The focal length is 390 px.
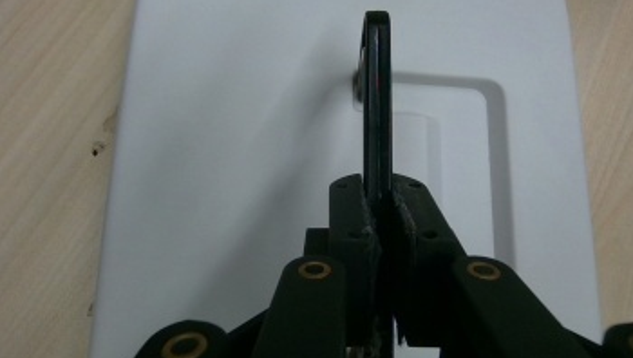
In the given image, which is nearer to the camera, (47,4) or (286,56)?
(286,56)

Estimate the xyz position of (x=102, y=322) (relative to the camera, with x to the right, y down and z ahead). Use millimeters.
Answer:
(-69, 47, 130)

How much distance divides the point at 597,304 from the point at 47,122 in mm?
227

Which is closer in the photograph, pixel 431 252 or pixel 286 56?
pixel 431 252

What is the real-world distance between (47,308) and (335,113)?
13.1cm

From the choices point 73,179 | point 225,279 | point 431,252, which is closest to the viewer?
point 431,252

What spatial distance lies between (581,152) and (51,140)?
21.3 centimetres

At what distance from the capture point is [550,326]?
0.056m

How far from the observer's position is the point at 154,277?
0.133m

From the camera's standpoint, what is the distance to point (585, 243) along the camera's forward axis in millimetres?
142

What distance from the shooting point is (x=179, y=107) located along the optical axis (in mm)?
144

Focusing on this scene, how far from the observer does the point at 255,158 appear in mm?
142

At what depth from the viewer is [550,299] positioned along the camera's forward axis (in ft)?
0.452

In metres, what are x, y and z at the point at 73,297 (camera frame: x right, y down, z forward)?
(-0.093, 0.045, 0.154)

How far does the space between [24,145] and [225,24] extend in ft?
0.313

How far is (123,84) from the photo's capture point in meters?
0.147

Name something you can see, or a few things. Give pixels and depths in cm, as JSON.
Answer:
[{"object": "lid", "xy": [226, 145], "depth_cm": 14.3}, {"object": "upright handle", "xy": [375, 100], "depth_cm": 10.3}]

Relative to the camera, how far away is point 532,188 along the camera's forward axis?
0.145 metres
